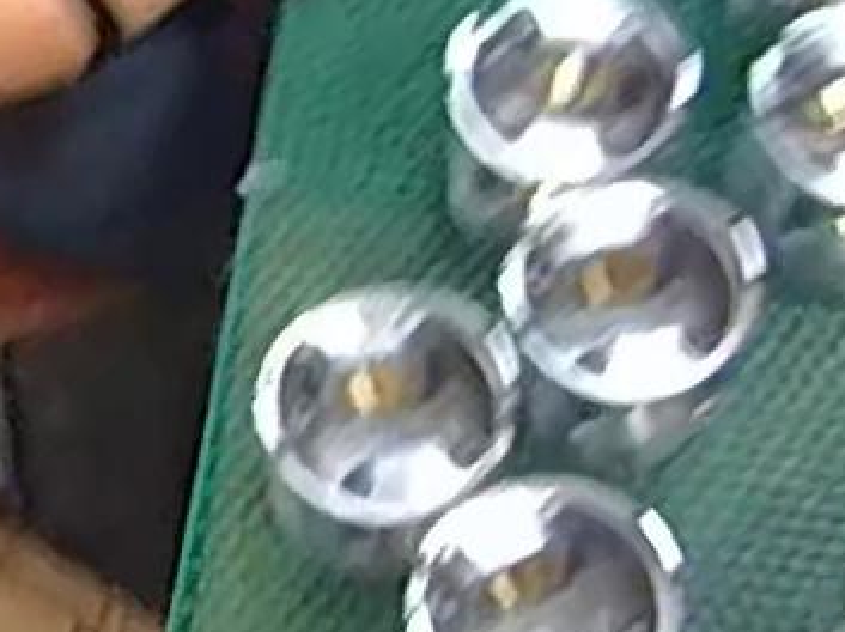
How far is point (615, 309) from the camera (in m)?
0.756
